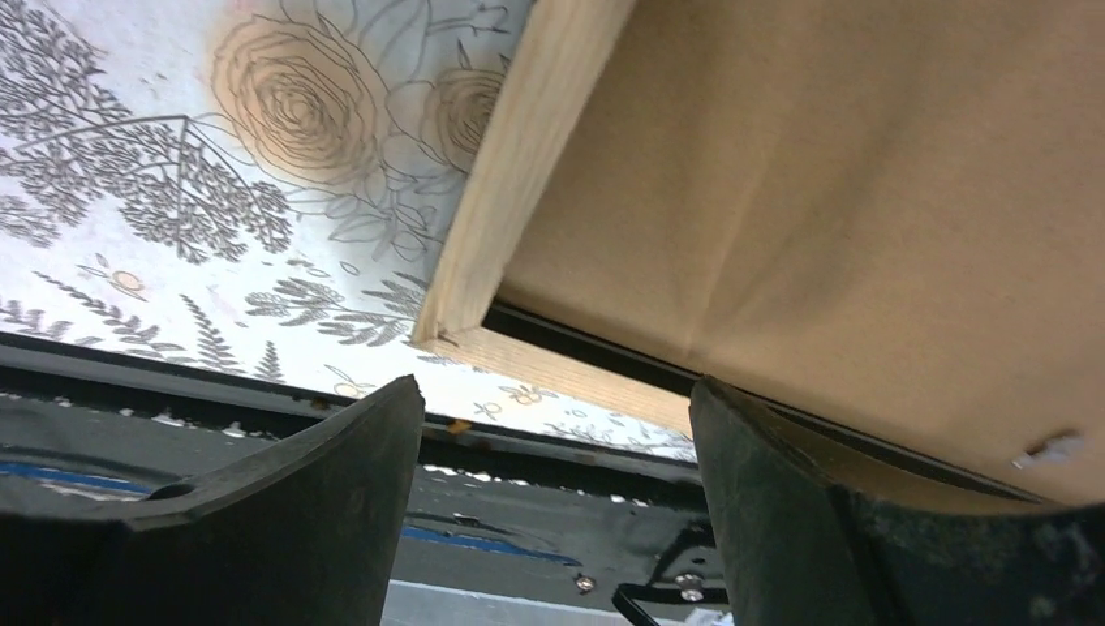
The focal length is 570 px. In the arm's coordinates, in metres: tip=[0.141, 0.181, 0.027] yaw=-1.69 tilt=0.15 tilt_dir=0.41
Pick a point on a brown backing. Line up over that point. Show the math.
Brown backing: pixel (818, 222)
Where the gripper would land: (557, 369)
Error right in the picture: about 0.059 m
Error up in the picture: about 0.043 m
Picture right, in the arm's axes = (cos(yaw), sin(yaw)) = (cos(-1.69), sin(-1.69)) = (-0.119, -0.993)
Picture up, in the arm's axes = (-sin(yaw), cos(yaw)) = (0.993, -0.119)
Move = error right * picture right + error up * picture up = 0.059 * (-0.119, -0.993) + 0.043 * (0.993, -0.119) = (0.036, -0.064) m
Goal = tip + move = (0.141, 0.181) + (0.036, -0.064) = (0.177, 0.117) m
Length of the move = sqrt(0.036^2 + (-0.064)^2) = 0.073 m
Lined up before moving (within 0.02 m)? 0.073 >= 0.02, so no
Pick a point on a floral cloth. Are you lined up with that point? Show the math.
Floral cloth: pixel (240, 136)
Where the gripper would land: (557, 369)
Error right in the picture: about -0.077 m
Error up in the picture: about 0.057 m
Picture right, in the arm's axes = (cos(yaw), sin(yaw)) = (cos(-1.69), sin(-1.69)) = (-0.119, -0.993)
Picture up, in the arm's axes = (-sin(yaw), cos(yaw)) = (0.993, -0.119)
Move = error right * picture right + error up * picture up = -0.077 * (-0.119, -0.993) + 0.057 * (0.993, -0.119) = (0.066, 0.070) m
Goal = tip + move = (0.141, 0.181) + (0.066, 0.070) = (0.207, 0.251) m
Length of the move = sqrt(0.066^2 + 0.070^2) = 0.096 m
Lined up (within 0.02 m)? 0.096 >= 0.02, so no
